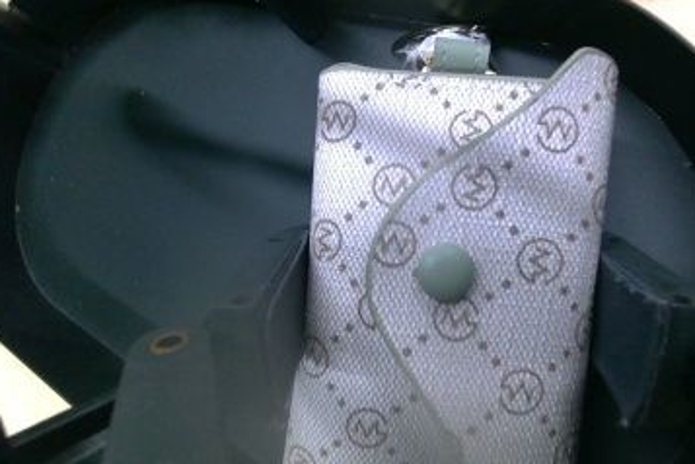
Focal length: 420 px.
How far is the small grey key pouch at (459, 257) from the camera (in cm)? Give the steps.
Actual size: about 4.9 cm
Endpoints: (310, 244), (595, 270)
Apparent size = sqrt((595 - 310)^2 + (270 - 244)^2) = 286 px
Distance from the camera = focal length * actual size / apparent size = 420 * 4.9 / 286 = 7.2 cm
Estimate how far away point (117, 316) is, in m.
0.17
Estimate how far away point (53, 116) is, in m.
0.20
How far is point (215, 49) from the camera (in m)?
0.17
